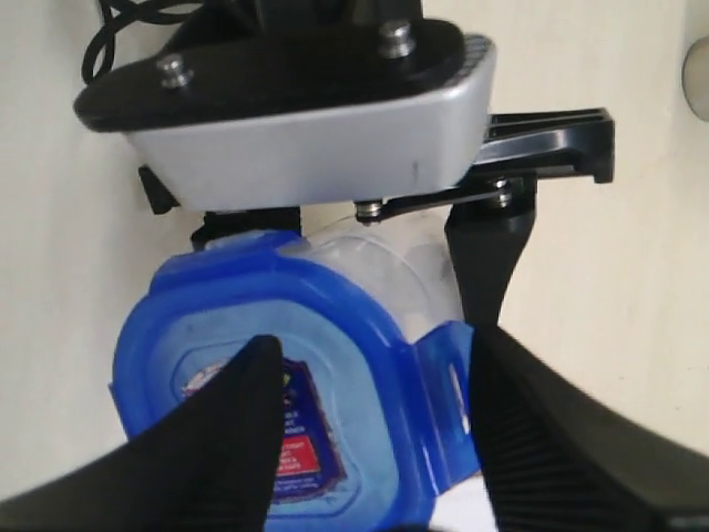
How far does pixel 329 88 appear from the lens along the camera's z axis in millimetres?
86

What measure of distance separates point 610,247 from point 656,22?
155 mm

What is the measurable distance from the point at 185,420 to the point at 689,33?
17.23 inches

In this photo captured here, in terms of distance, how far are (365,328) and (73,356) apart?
0.188 meters

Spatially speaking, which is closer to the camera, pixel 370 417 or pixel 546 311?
pixel 370 417

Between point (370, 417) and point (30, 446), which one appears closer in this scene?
point (370, 417)

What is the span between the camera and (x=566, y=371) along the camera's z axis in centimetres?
36.0

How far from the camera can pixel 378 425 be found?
115 millimetres

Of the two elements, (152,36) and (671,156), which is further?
(671,156)

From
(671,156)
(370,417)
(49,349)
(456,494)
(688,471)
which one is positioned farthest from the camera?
(671,156)

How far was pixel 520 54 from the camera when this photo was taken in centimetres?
32.9

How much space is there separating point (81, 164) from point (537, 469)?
9.10 inches

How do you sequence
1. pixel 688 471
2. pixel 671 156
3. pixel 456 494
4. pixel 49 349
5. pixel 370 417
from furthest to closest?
pixel 671 156 > pixel 456 494 > pixel 49 349 > pixel 370 417 > pixel 688 471

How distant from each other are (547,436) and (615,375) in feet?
1.135

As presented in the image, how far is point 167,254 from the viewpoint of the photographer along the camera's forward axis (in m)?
0.258

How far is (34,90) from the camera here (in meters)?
0.234

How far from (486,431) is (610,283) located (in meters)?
0.309

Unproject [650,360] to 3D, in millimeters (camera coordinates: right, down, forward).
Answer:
(211, 82, 390)

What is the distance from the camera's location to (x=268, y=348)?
0.105 metres

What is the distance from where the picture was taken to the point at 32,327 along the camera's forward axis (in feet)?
0.785

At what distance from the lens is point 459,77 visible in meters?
0.083

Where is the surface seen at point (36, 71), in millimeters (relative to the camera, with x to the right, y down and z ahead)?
(-134, -73, 233)

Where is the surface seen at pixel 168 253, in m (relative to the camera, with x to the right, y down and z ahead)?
(-0.087, 0.004, 0.259)
